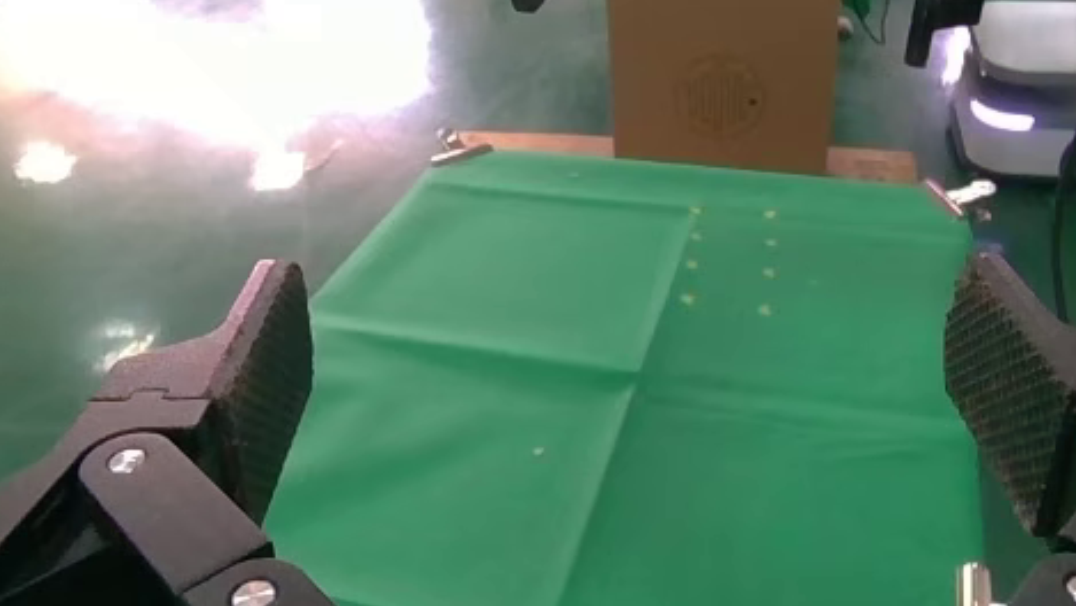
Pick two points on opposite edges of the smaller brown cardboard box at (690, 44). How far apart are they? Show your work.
Real size ≈ 39.2 cm
Opposite edges: (608, 39), (835, 54)
Apparent size = √((835 - 608)² + (54 - 39)²) = 227 px
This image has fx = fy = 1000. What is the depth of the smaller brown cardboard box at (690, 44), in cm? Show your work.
Depth = focal length × real size / apparent size = 1000 × 39.2 / 227 = 172.7 cm
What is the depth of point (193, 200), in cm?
241.2
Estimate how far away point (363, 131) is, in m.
2.67
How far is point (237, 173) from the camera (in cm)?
251.6
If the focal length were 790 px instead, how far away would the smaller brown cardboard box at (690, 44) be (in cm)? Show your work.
Depth = focal length × real size / apparent size = 790 × 39.2 / 227 = 136.4 cm
